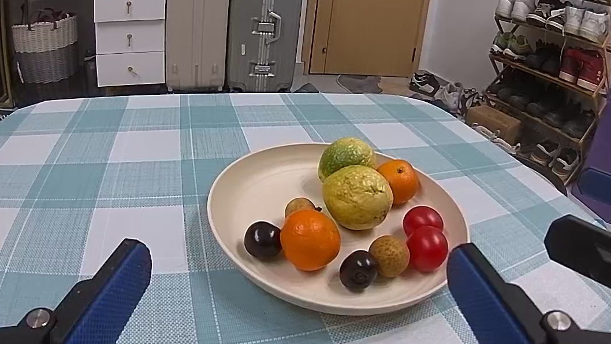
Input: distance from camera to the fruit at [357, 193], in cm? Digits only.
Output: 24.6
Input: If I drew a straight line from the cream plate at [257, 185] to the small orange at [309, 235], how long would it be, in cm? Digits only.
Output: 10.3
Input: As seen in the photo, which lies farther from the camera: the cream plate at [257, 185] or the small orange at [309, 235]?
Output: cream plate
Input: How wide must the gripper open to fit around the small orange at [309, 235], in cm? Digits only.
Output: 3.7
